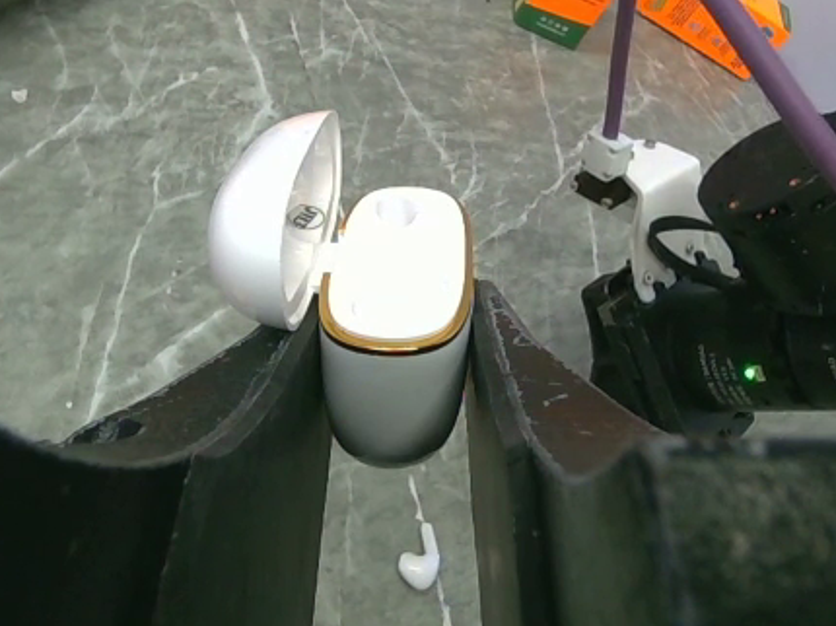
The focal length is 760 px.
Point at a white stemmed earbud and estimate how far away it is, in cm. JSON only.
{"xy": [420, 568], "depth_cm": 34.6}
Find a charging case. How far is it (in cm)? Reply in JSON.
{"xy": [389, 275], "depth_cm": 11.8}
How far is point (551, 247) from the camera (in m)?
0.536
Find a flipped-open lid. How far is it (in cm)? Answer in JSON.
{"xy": [277, 203], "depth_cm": 10.4}
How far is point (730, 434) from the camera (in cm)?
36.4
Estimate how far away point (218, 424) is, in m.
0.078
